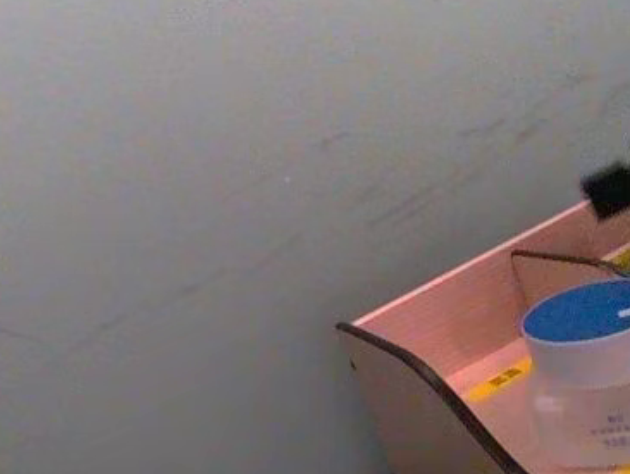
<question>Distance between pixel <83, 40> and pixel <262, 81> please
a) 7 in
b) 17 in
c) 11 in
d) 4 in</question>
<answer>d</answer>
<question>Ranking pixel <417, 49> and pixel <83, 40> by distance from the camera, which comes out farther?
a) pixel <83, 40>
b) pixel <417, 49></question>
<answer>b</answer>
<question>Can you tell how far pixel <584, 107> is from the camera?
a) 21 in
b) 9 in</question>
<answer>a</answer>
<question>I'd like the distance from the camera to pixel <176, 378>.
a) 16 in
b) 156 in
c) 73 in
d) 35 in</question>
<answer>a</answer>
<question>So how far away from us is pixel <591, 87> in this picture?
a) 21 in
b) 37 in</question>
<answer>a</answer>
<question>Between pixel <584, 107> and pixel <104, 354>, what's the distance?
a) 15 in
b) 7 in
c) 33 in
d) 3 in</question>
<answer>a</answer>
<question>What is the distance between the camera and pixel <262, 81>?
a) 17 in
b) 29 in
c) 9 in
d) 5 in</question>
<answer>a</answer>
